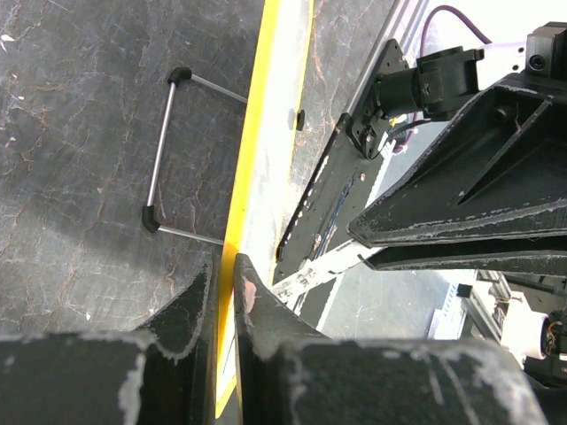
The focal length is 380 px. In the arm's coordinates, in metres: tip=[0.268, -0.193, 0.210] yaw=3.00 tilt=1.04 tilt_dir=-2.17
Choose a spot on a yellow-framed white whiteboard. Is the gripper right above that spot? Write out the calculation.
Yellow-framed white whiteboard: at (252, 150)
Where the gripper would land: (77, 236)
Error right in the picture ≈ 0.009 m
Error up in the picture ≈ 0.044 m
Picture right, in the arm's axes = (cos(yaw), sin(yaw)) = (cos(3.00), sin(3.00)) = (-0.990, 0.141)
Picture up, in the arm's axes = (-sin(yaw), cos(yaw)) = (-0.141, -0.990)
Move = error right × picture right + error up × picture up = 0.009 × (-0.990, 0.141) + 0.044 × (-0.141, -0.990) = (-0.015, -0.042) m
Goal = tip + move = (0.268, -0.193) + (-0.015, -0.042) = (0.253, -0.235) m
Distance to move = √((-0.015)² + (-0.042)²) = 0.045 m
Lined up (within 0.02 m)? 0.045 ≥ 0.02, so no
